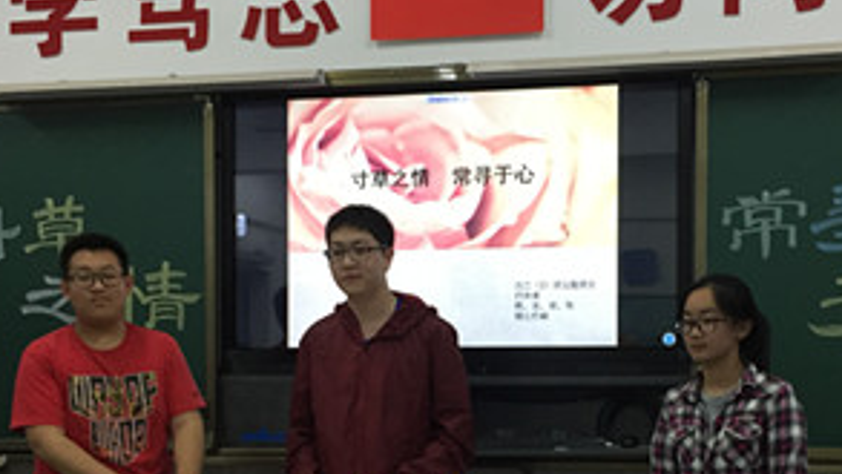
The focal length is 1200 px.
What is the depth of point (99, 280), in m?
3.28
